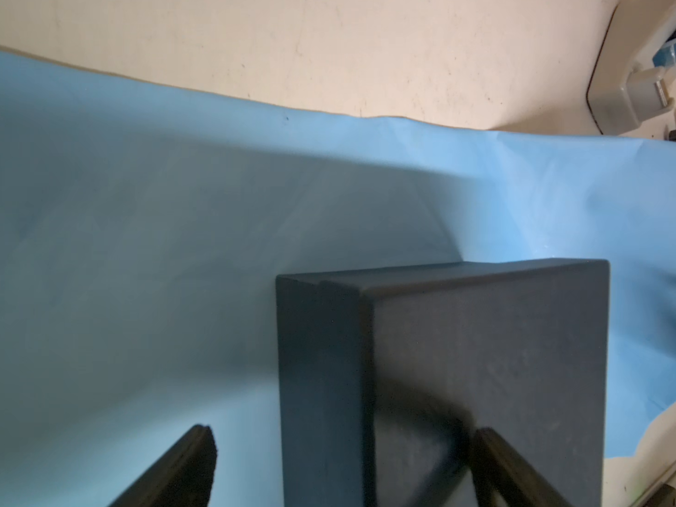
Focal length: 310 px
[request] Quick sanity check: is the paper near (111, 208) closer than 5 centimeters to the end effector tips?
[reply] Nope.
[request] From the jaws, how far left or right is the whole white tape dispenser near (665, 27)? I need it in centimetres.
[reply] 25.9 centimeters to the right.
[request] Range to the whole white tape dispenser near (665, 27)? I need it in centimetres.
[reply] 24.4 centimeters.
[request] In the hand cam, gripper up or down to aim squarely at the whole white tape dispenser near (665, 27)?
[reply] Up.
